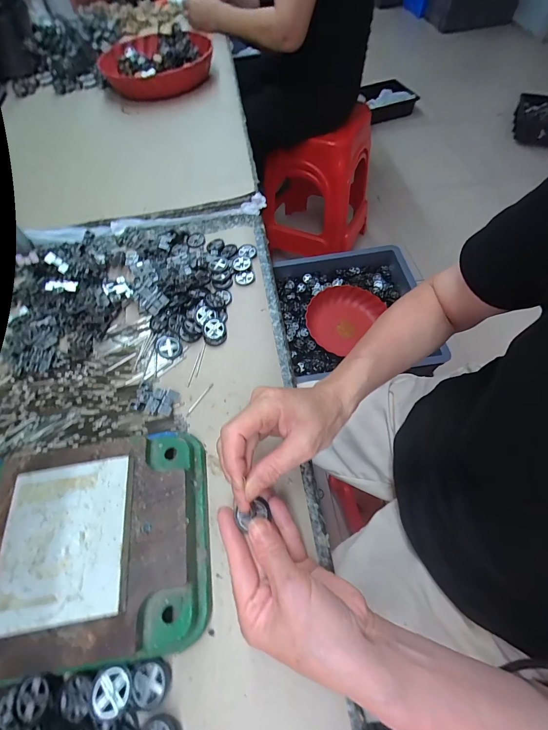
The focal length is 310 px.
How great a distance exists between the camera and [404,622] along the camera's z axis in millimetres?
342

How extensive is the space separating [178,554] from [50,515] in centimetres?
10.5

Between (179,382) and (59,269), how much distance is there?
0.832 ft

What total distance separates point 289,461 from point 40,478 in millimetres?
207

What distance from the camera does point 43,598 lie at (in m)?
0.217

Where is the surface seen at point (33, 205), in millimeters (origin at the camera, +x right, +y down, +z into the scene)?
(-684, -454, 883)

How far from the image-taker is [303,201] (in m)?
1.437

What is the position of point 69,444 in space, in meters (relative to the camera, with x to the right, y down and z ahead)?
(-0.210, 0.081, 0.319)

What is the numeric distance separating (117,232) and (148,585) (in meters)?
0.465

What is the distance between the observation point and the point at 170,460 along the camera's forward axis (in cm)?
28.2

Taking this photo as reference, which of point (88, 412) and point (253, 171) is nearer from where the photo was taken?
point (88, 412)

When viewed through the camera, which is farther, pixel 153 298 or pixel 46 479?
pixel 153 298

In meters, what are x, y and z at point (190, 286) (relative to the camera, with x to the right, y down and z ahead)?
(-0.106, -0.100, 0.397)

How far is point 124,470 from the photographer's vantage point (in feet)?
0.844

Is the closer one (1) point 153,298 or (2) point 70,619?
(2) point 70,619

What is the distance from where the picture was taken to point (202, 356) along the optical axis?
0.367 m

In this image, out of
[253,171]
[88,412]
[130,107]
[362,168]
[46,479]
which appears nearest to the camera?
[46,479]

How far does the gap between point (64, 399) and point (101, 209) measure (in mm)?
824

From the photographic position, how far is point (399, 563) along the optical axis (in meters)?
0.398

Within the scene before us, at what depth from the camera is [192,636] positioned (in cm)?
23.3

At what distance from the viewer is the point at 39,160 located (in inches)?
31.85

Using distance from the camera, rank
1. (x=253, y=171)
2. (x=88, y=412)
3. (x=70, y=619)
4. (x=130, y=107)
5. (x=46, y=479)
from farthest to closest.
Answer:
(x=130, y=107) > (x=253, y=171) > (x=88, y=412) > (x=46, y=479) > (x=70, y=619)

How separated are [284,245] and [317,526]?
1.154 meters
